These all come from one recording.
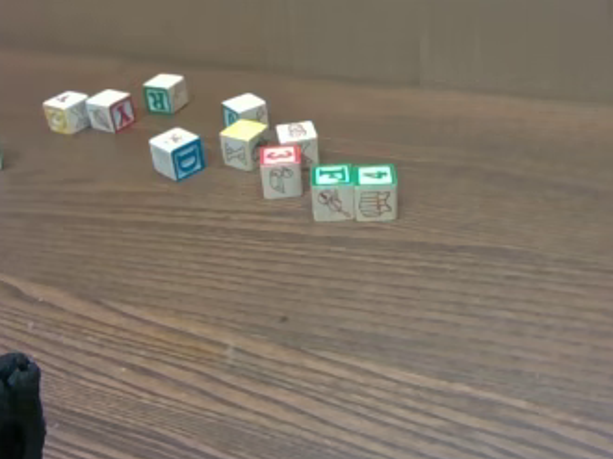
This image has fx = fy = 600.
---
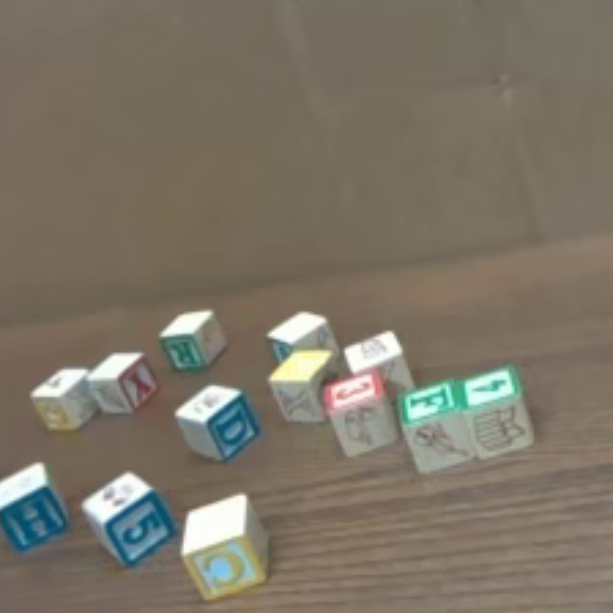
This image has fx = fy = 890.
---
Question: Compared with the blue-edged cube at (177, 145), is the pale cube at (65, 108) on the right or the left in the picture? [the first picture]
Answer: left

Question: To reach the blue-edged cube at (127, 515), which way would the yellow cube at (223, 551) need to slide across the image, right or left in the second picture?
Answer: left

